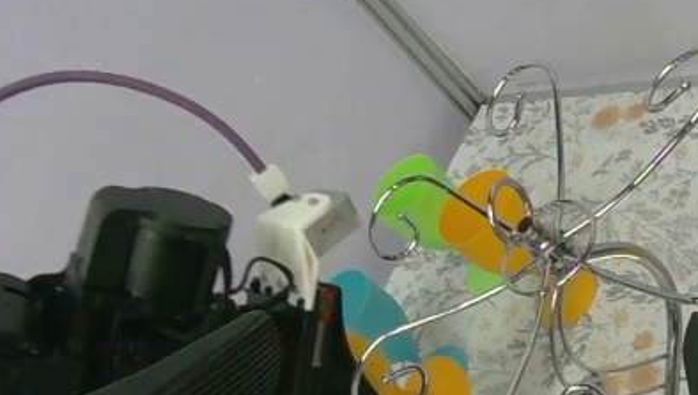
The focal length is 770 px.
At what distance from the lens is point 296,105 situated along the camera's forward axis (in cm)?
98.6

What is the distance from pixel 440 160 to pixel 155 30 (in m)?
0.418

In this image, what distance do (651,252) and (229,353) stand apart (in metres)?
0.687

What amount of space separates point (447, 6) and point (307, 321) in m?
0.627

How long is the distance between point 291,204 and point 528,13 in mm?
540

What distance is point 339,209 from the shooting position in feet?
1.595

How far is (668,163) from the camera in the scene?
2.561 ft

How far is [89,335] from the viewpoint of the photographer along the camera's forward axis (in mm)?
419

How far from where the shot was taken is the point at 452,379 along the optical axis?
25.05 inches

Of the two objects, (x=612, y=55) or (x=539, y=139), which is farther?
(x=539, y=139)

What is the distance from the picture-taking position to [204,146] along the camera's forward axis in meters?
0.937

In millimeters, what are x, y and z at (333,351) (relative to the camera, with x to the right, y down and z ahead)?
(-8, 100, 503)

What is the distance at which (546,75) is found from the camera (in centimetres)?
98.8

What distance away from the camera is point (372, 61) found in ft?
3.448

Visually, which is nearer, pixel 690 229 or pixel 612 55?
pixel 690 229

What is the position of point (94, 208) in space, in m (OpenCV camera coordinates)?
(-0.127, 0.006, 0.420)

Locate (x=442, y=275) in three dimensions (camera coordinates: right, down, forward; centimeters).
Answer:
(11.7, 9.6, 93.9)

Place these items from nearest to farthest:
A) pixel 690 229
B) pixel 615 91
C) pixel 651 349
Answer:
pixel 651 349
pixel 690 229
pixel 615 91

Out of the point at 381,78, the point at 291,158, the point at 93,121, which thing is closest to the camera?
the point at 93,121

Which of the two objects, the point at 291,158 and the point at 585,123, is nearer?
the point at 585,123

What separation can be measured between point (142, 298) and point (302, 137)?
0.588 meters

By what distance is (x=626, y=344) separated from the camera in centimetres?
68.6

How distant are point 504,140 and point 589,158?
16.2 cm
